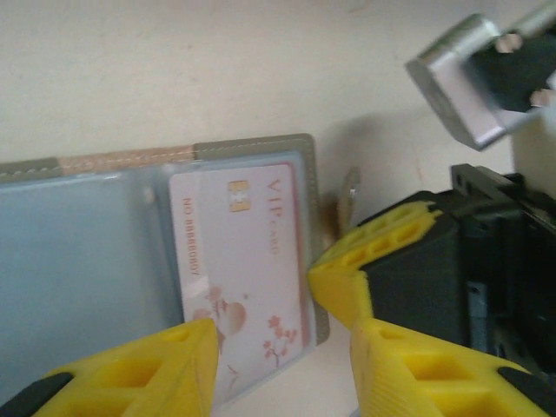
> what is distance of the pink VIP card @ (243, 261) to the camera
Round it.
13 centimeters
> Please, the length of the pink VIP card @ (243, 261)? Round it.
9 centimeters
